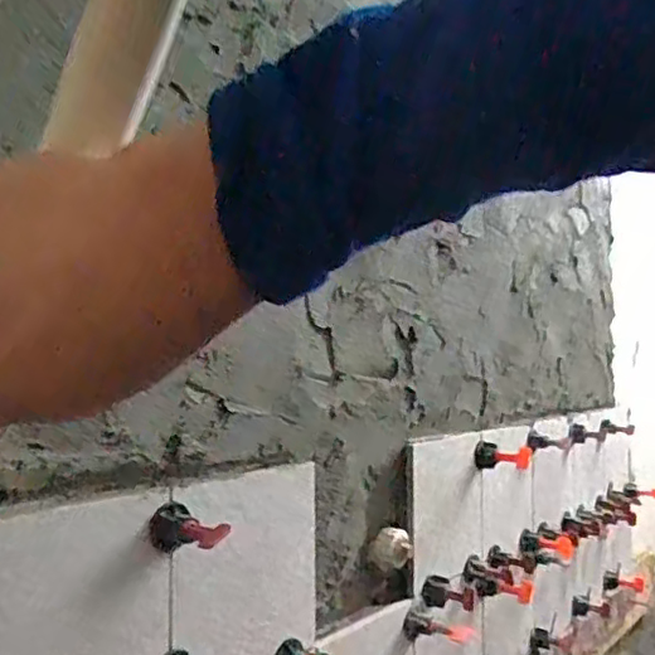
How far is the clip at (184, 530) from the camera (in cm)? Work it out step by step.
Opposite edges: (151, 516), (217, 544)
Actual span ≈ 4.5 cm
Span in pixels = sqrt((217 - 151)^2 + (544 - 516)^2) = 72 px
Focal length ≈ 700 px
Distance = focal length * actual span / span in pixels = 700 * 4.5 / 72 = 43.8 cm
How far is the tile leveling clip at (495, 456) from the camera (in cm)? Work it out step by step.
Opposite edges: (473, 454), (531, 461)
Actual span ≈ 6.6 cm
Span in pixels = sqrt((531 - 473)^2 + (461 - 454)^2) = 58 px
Distance = focal length * actual span / span in pixels = 700 * 6.6 / 58 = 79.7 cm
